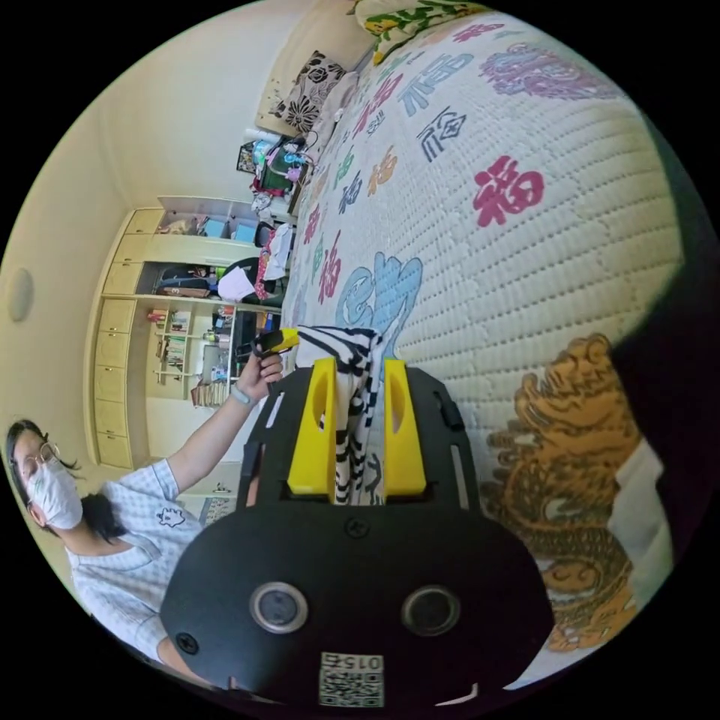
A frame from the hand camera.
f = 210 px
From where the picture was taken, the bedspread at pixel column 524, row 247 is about 78mm away.
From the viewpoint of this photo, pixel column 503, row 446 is 87mm away.
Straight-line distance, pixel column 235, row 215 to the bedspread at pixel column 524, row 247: 3687mm.
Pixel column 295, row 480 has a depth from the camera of 60mm.
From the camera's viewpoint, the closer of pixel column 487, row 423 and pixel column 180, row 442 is pixel column 487, row 423.
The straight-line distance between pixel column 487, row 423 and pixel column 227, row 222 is 3835mm.
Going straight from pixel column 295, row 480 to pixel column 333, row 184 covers 626mm.
